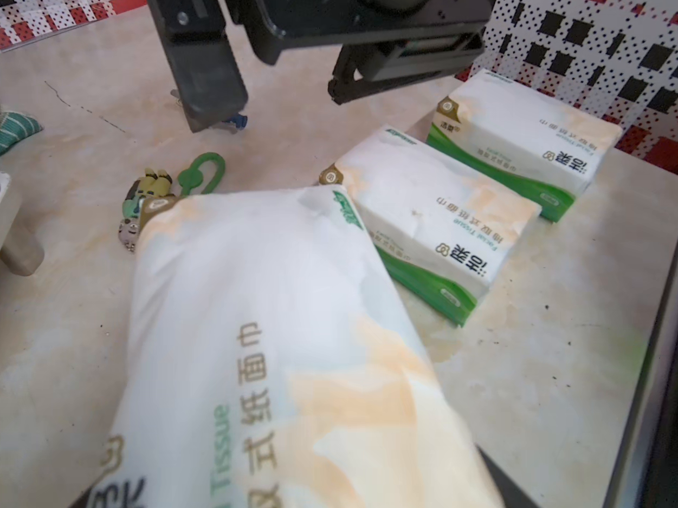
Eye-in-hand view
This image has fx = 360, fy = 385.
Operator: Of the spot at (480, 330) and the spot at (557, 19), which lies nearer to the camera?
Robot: The spot at (480, 330).
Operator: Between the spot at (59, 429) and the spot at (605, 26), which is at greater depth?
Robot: The spot at (605, 26).
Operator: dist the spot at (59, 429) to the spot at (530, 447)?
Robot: 273 mm.
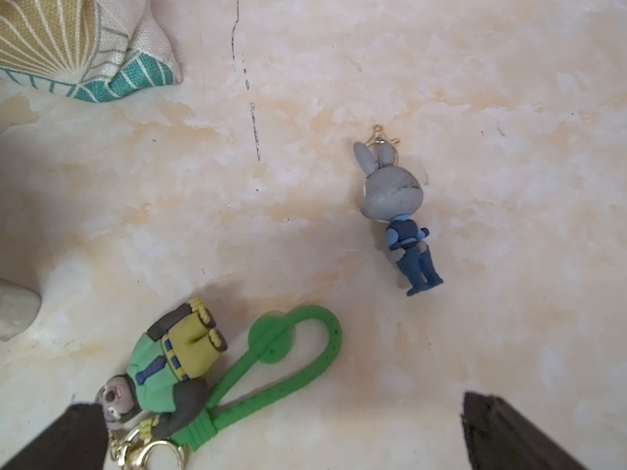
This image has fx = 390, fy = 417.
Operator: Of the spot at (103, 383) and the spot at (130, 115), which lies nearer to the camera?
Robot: The spot at (103, 383).
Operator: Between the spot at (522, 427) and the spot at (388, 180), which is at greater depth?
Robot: The spot at (388, 180).
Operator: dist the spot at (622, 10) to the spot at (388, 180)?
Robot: 252 mm.
